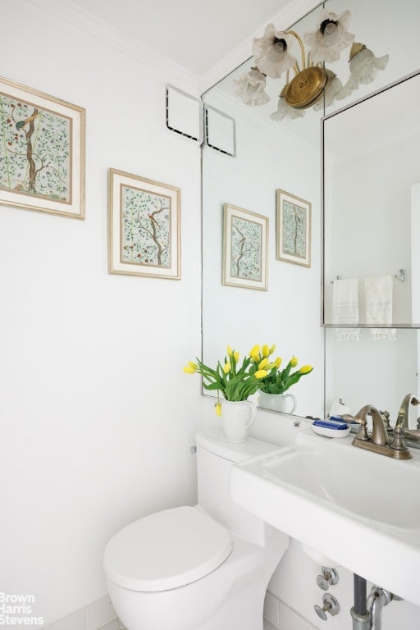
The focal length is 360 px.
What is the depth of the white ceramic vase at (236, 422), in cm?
145.7
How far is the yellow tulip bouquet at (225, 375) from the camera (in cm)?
146.6
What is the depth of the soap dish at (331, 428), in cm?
121.8
